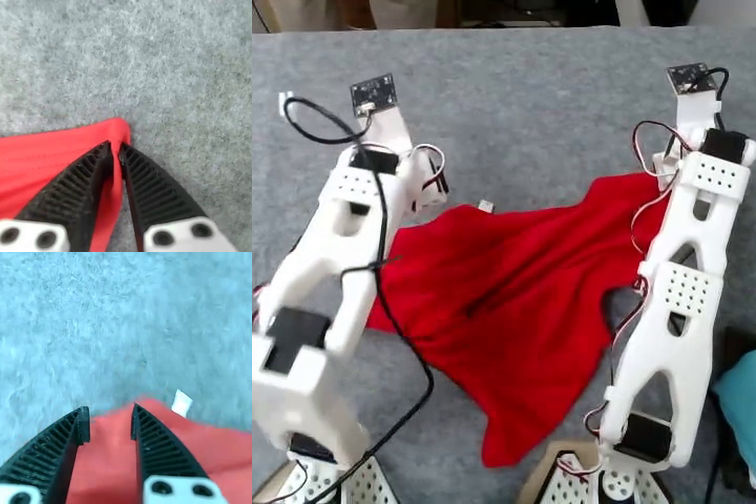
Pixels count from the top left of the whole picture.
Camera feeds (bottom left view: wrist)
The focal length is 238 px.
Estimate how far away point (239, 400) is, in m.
0.178
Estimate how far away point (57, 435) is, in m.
0.107
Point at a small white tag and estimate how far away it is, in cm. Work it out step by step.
Location: (181, 402)
Edge pixels: (176, 413), (185, 393)
Apparent size = √((185 − 176)² + (413 − 393)²) = 22 px
Physical size ≈ 1.5 cm
Distance from the camera = focal length × physical size ÷ apparent size = 238 × 1.5 ÷ 22 = 16.2 cm
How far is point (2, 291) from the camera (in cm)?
15.3
